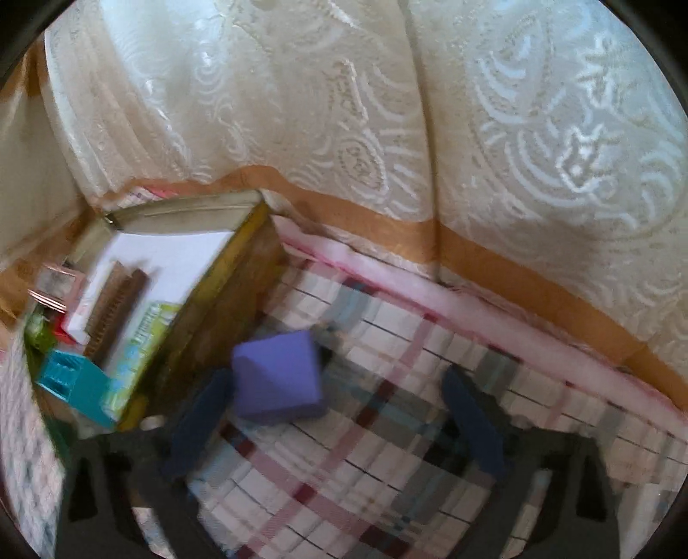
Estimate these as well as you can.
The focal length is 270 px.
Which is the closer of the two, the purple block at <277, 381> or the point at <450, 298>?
purple block at <277, 381>

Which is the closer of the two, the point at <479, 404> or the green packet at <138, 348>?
point at <479, 404>

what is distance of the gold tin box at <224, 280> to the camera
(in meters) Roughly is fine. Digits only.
0.11

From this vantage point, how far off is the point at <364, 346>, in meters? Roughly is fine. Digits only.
0.13

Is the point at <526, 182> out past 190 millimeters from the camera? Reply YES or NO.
NO

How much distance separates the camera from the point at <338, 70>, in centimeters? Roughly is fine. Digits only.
8

